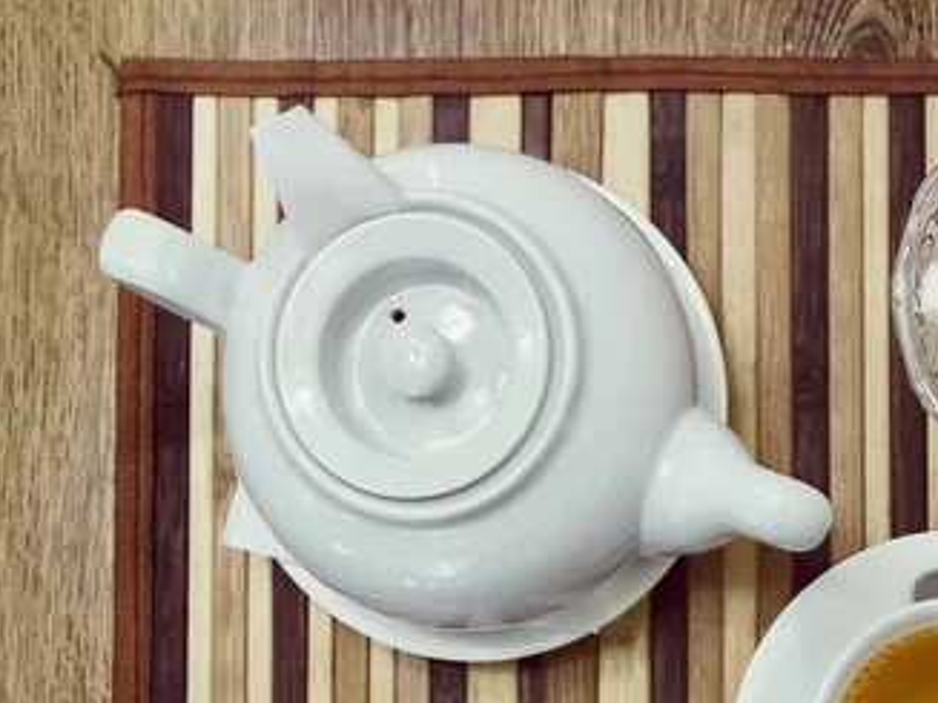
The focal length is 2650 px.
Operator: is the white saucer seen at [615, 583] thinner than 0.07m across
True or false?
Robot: False
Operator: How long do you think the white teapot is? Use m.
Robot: 0.203m
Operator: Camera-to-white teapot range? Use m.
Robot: 0.698m
